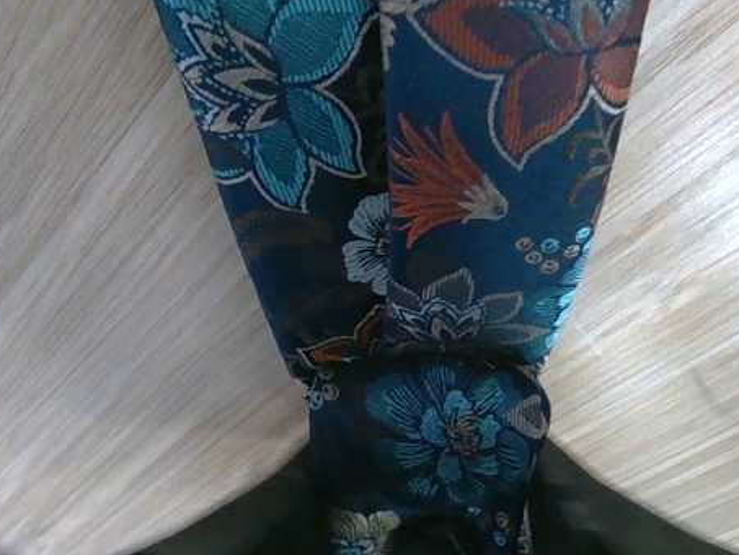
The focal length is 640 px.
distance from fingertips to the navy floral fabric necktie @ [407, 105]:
9.1 cm
